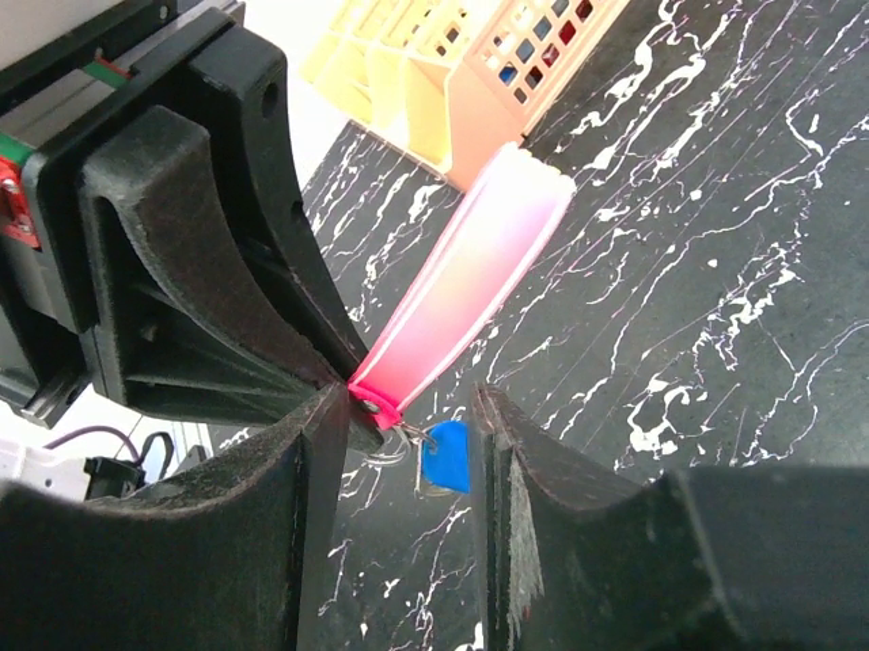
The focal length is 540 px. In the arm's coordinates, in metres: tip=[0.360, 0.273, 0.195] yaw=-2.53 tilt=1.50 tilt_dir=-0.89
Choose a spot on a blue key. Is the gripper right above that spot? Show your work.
Blue key: at (444, 460)
Going straight down, the gripper lands at: (406, 390)
Gap right in the image ≈ -0.013 m, ignoring height (the point only appears right of the landing spot because of the viewpoint)
Gap up in the image ≈ -0.008 m
Image right, in the arm's axes = (cos(yaw), sin(yaw)) = (cos(-2.53), sin(-2.53)) = (-0.819, -0.574)
Image up, in the arm's axes = (-sin(yaw), cos(yaw)) = (0.574, -0.819)
Move = gap right × image right + gap up × image up = -0.013 × (-0.819, -0.574) + (-0.008) × (0.574, -0.819) = (0.006, 0.014) m
New position = tip + move = (0.360, 0.273) + (0.006, 0.014) = (0.366, 0.287) m
Distance to move = √(0.006² + 0.014²) = 0.015 m
Lined up (within 0.02 m)? 0.015 < 0.02, so yes
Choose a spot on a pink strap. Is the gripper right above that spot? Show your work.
Pink strap: at (511, 210)
Going straight down, the gripper lands at: (406, 390)
Gap right in the image ≈ 0.051 m
Gap up in the image ≈ 0.018 m
Image right, in the arm's axes = (cos(yaw), sin(yaw)) = (cos(-2.53), sin(-2.53)) = (-0.819, -0.574)
Image up, in the arm's axes = (-sin(yaw), cos(yaw)) = (0.574, -0.819)
Move = gap right × image right + gap up × image up = 0.051 × (-0.819, -0.574) + 0.018 × (0.574, -0.819) = (-0.031, -0.044) m
New position = tip + move = (0.360, 0.273) + (-0.031, -0.044) = (0.329, 0.229) m
Distance to move = √((-0.031)² + (-0.044)²) = 0.054 m
Lined up (within 0.02 m)? 0.054 ≥ 0.02, so no
